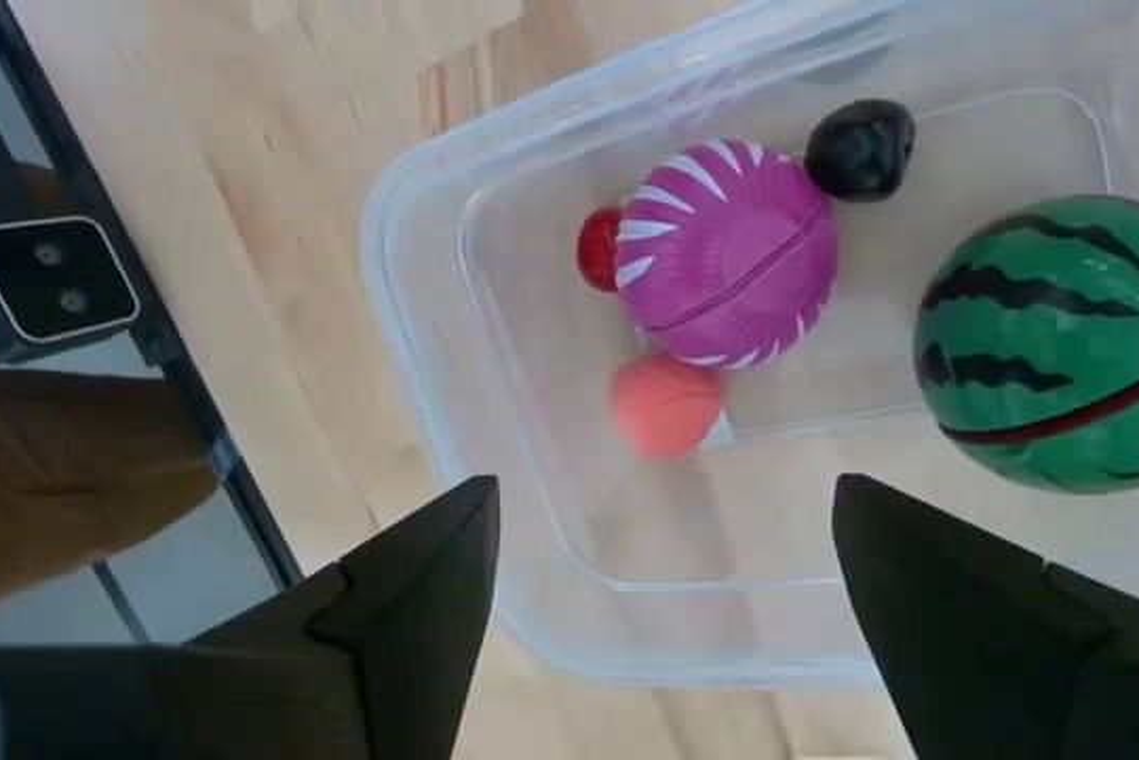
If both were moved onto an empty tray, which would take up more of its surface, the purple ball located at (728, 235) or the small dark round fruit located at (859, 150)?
The purple ball.
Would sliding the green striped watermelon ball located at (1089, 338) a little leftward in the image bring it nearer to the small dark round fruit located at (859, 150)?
Yes.
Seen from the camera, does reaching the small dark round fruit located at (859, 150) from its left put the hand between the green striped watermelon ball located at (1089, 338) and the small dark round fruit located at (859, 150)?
No.
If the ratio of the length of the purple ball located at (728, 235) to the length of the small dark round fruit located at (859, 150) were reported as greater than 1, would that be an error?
No.
